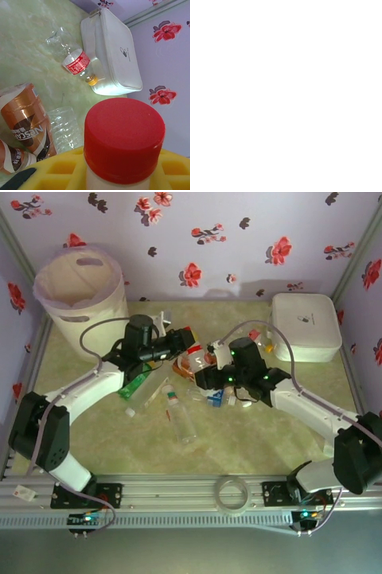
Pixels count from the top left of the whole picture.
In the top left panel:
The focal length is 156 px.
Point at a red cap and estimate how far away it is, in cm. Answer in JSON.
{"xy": [123, 138], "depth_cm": 5.3}
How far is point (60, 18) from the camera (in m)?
0.420
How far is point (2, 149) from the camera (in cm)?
19.9
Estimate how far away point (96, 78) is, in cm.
43.3
